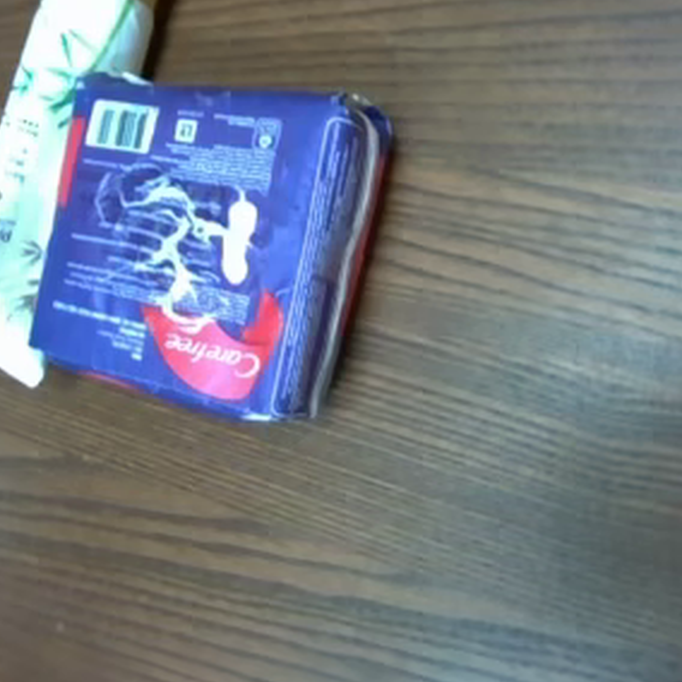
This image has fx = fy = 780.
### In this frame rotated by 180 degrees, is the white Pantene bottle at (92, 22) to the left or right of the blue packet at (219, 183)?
right

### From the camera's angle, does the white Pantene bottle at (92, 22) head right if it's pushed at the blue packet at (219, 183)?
yes

